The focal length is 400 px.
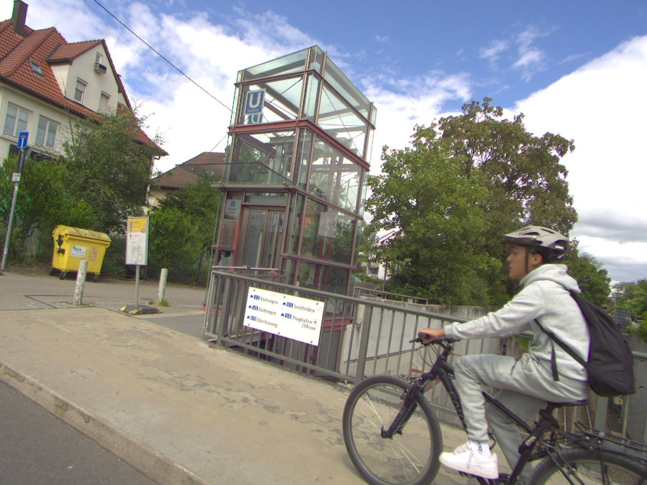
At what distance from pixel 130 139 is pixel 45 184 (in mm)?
3394

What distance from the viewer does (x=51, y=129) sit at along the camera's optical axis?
853 inches

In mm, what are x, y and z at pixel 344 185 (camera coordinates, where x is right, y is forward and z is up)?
(496, 10016, 1349)

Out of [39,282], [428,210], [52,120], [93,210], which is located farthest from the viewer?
[52,120]

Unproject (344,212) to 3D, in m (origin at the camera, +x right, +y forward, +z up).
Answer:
(0.46, 8.85, 0.62)

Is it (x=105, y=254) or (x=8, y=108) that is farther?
(x=8, y=108)

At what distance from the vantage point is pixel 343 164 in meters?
8.77

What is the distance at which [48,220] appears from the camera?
11.2 meters

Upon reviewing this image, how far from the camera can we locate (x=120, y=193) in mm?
13207

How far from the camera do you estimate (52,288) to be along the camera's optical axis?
889 cm

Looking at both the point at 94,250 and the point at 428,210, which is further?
the point at 428,210

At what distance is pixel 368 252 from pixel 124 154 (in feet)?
36.3

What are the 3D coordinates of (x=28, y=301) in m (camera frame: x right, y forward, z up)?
(-5.30, 6.93, -1.01)

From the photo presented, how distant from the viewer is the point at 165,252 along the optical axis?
14.8m

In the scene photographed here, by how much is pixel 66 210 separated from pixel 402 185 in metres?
13.3

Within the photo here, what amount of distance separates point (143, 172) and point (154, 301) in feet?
19.8

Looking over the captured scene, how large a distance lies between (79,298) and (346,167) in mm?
6438

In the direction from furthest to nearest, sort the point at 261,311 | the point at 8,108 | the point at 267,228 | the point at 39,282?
the point at 8,108 > the point at 39,282 > the point at 267,228 > the point at 261,311

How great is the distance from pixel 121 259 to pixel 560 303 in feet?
46.7

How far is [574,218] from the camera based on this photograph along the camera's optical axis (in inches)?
1083

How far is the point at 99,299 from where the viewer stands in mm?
8192

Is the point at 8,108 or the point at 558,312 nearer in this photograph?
the point at 558,312

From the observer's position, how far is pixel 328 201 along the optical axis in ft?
27.5
